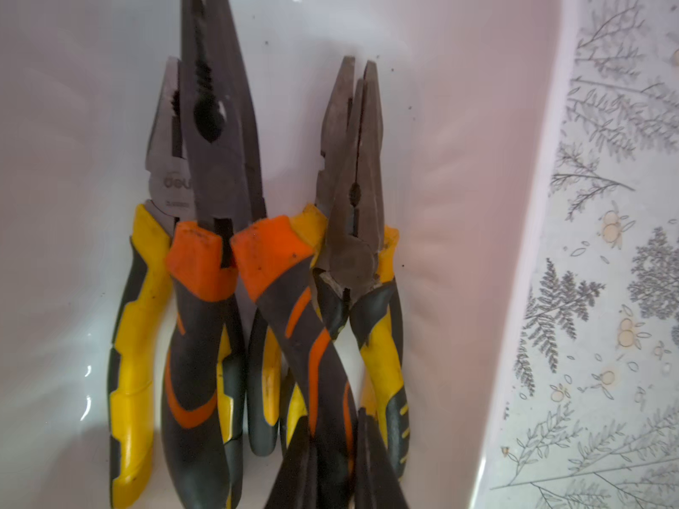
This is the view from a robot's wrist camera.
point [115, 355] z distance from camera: 11.2 centimetres
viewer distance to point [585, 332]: 15.5 centimetres
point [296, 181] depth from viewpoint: 13.0 centimetres
